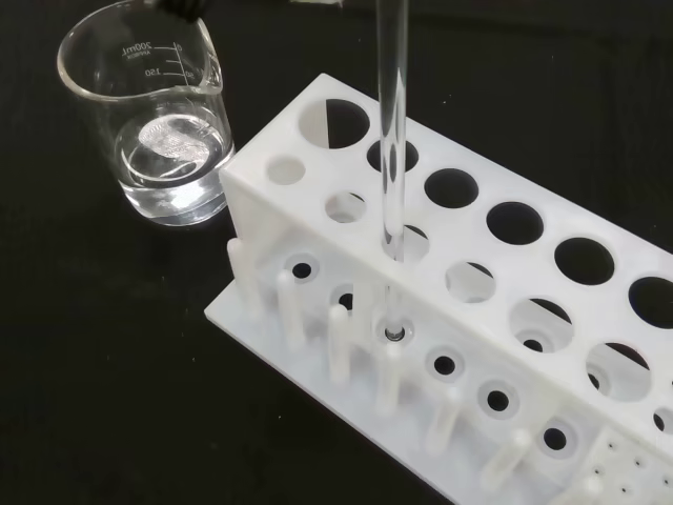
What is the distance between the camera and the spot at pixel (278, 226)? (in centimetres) The spot at pixel (278, 226) sits about 32 centimetres away.
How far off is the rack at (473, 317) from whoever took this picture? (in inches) About 9 inches.
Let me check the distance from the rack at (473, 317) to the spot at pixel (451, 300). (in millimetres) Close to 10 millimetres.
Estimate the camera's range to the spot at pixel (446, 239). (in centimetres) The camera is 24 centimetres from the spot at pixel (446, 239).
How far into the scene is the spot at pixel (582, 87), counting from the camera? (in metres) It's 0.40 metres away.
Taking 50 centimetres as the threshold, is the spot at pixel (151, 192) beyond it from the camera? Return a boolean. False
